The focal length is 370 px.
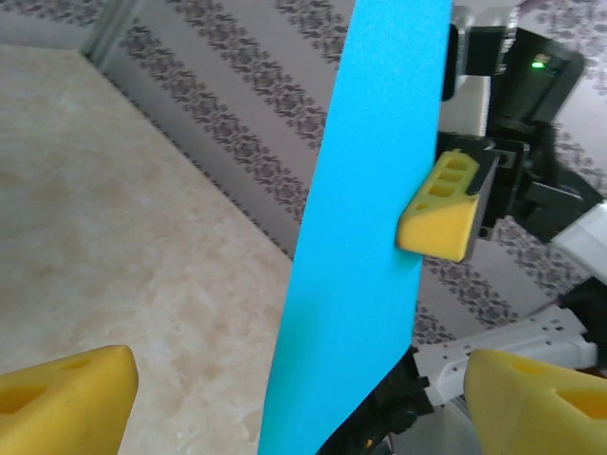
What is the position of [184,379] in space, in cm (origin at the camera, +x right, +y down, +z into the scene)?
(-12.5, 16.6, 41.2)

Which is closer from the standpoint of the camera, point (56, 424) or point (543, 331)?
point (56, 424)

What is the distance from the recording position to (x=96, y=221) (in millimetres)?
469

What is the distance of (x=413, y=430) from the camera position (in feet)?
2.130

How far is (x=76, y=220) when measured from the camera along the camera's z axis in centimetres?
44.9

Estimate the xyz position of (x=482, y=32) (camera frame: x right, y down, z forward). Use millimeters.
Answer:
(93, -99, 185)

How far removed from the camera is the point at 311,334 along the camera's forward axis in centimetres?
12.7

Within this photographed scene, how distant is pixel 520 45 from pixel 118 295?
440mm

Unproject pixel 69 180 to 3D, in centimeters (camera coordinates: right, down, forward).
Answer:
(-29.6, -6.5, 48.2)

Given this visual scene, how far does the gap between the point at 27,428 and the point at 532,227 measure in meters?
0.335

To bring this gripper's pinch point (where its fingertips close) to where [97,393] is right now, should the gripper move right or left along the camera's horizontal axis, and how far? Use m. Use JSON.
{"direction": "left", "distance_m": 0.043}

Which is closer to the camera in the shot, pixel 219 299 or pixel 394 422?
pixel 394 422

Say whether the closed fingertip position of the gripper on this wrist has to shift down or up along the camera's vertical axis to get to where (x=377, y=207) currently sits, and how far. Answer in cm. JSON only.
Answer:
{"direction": "up", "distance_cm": 4.3}

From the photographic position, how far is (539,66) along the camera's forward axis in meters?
0.248

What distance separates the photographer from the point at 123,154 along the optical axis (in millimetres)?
596

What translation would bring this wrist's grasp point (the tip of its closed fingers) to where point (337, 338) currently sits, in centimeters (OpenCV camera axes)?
(1.5, 0.7, 5.0)

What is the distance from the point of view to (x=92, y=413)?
7.6cm

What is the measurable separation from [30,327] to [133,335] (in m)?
0.097

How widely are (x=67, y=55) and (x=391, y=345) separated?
0.759 m

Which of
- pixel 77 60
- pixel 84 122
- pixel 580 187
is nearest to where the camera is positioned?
pixel 580 187

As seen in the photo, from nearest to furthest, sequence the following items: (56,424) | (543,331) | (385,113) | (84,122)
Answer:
(56,424)
(385,113)
(543,331)
(84,122)

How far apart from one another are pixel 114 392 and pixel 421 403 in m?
0.450

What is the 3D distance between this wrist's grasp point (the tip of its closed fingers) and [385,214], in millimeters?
77

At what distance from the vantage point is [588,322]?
40.6cm

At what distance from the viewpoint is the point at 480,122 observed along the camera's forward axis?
219mm

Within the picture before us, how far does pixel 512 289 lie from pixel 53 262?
77.5 cm
